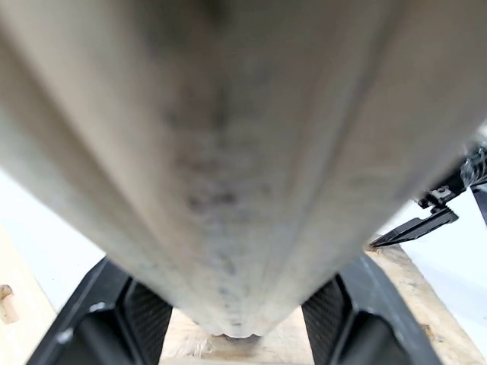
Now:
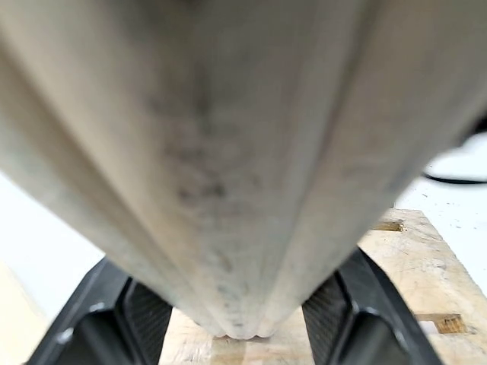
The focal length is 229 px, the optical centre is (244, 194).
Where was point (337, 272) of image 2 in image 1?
on the gripper
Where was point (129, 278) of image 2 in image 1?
on the gripper
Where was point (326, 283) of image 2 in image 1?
on the gripper
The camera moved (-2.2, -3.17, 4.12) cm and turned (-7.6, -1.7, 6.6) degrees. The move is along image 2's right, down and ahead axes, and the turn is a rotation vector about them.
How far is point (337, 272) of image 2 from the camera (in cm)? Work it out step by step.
Same point in image 1: it moves with the camera, so can't triangulate
Depth ≈ 6.1 cm
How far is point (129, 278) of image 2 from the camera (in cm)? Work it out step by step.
Same point in image 1: it moves with the camera, so can't triangulate
Depth ≈ 6.0 cm
